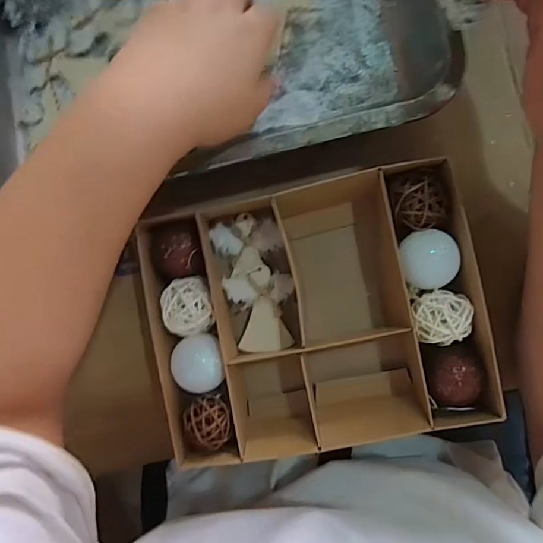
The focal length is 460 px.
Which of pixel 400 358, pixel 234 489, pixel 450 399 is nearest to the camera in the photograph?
pixel 450 399

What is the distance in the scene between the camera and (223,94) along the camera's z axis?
255 mm

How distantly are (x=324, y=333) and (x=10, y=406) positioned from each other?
0.643ft

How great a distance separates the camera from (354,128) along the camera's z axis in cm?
28.0

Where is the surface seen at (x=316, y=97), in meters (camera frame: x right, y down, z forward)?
(0.033, -0.125, 0.331)

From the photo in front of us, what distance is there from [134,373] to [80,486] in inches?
5.60

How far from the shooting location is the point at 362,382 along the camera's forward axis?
318mm

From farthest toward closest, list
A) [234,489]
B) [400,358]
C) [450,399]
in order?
1. [234,489]
2. [400,358]
3. [450,399]

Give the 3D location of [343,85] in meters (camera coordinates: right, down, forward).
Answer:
(0.051, -0.133, 0.329)

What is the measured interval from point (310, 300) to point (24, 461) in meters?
0.196

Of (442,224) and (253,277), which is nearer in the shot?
(442,224)

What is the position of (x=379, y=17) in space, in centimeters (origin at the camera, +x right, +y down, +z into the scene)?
(7.6, -18.0, 32.7)

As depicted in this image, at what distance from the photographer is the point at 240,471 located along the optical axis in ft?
1.307

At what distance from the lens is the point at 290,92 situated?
0.333 meters

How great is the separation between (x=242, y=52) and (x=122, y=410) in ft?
0.934

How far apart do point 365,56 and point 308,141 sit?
9.6 centimetres

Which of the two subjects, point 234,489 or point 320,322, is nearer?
point 320,322

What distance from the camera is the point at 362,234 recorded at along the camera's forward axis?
32.3 cm

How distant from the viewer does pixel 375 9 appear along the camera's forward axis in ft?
1.076

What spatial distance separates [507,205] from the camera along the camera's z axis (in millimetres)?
307

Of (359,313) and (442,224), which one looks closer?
(442,224)

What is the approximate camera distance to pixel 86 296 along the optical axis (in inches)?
9.31

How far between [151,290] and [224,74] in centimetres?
14.2
